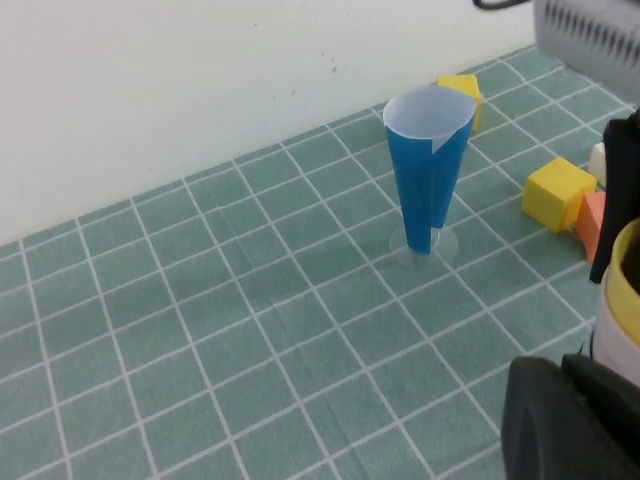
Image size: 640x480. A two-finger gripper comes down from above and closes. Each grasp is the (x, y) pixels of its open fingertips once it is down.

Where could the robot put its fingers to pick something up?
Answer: [[368, 149], [491, 148]]

